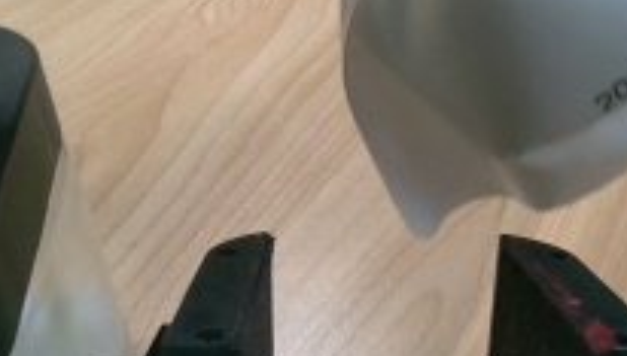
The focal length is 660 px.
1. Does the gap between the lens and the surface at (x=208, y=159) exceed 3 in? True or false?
true
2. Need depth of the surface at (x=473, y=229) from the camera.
The surface at (x=473, y=229) sits about 19.0 cm away.
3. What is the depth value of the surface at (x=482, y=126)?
Estimated at 8.0 cm.
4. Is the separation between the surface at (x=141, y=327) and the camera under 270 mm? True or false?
true
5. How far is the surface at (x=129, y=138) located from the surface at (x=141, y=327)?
Roughly 8.4 cm in a straight line.
